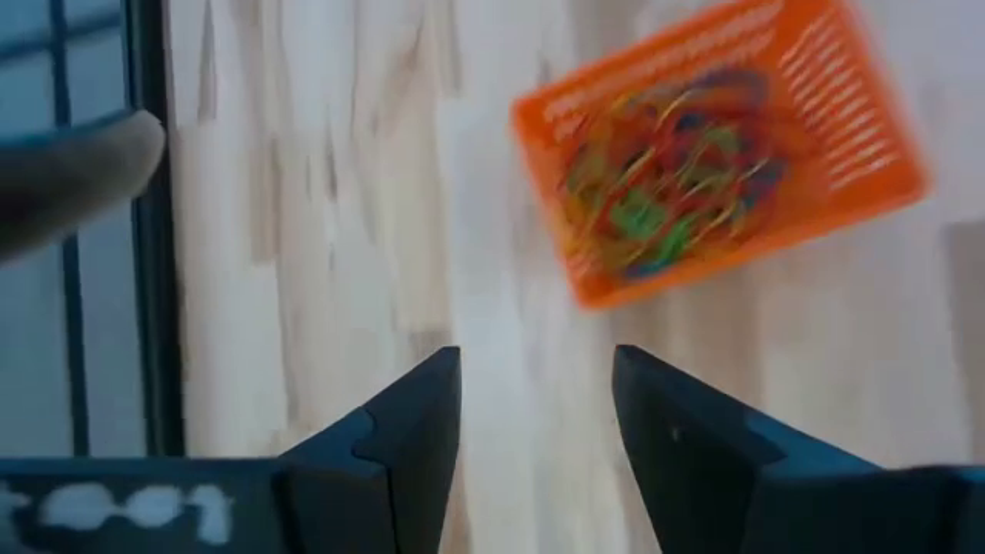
Looking at the image, how far left or right of the fingertips is the basket @ (788,39) (cm)?
=> Right by 14 cm.
From the gripper's perspective, how far above or below its aim is the basket @ (788,39) (cm)?
=> Up by 9 cm.
How far is the basket @ (788,39) in front of your fingers, counting only the direction they point (cm)?
=> 18 cm.
